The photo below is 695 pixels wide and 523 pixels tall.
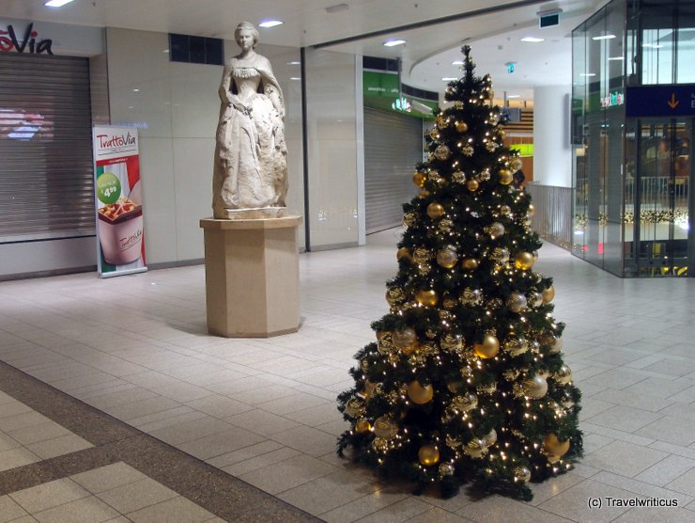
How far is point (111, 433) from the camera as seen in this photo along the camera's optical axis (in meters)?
4.80

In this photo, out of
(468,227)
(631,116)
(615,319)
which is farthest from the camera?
(631,116)

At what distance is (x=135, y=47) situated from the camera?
12289mm

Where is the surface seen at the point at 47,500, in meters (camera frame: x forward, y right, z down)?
(3.80, -1.46, 1.16)

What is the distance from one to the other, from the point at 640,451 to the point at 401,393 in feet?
4.68

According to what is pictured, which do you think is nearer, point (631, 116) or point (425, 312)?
point (425, 312)

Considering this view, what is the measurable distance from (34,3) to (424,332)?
871cm

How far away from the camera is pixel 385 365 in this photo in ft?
12.9

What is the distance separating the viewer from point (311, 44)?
1434cm

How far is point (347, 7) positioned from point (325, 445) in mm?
8159

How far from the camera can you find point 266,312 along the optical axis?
7.32m

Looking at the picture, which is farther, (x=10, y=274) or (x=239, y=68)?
(x=10, y=274)

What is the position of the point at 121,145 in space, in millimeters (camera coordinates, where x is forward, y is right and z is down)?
(11867, -3426, -1759)

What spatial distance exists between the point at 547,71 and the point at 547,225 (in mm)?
4106

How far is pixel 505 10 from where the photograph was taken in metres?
11.4

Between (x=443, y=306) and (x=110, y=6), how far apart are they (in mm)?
8529

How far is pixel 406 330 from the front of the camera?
148 inches

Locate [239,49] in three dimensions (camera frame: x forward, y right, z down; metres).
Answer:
(13.52, -1.87, -3.66)

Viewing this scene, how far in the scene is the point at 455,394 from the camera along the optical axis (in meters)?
3.67

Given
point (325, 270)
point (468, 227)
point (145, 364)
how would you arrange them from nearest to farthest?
point (468, 227)
point (145, 364)
point (325, 270)

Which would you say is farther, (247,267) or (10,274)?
(10,274)

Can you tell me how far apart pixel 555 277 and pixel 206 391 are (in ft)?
22.3

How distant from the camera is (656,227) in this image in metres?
10.9
